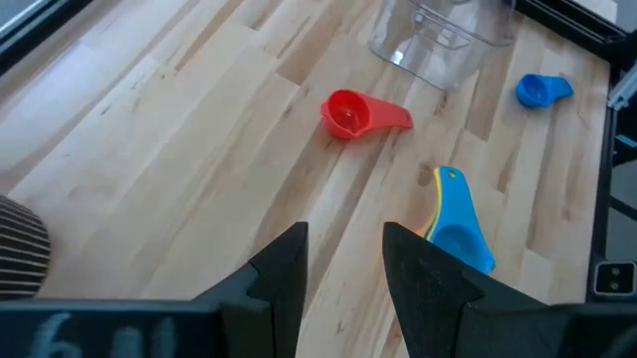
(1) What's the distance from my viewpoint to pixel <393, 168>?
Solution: Roughly 412 millimetres.
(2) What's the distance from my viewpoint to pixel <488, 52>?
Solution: Roughly 402 millimetres.
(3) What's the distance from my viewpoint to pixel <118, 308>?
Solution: Roughly 34 millimetres.
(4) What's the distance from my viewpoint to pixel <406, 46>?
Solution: Roughly 438 millimetres.
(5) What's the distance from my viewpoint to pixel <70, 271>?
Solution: Roughly 298 millimetres.
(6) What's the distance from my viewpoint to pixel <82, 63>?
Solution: Roughly 369 millimetres.
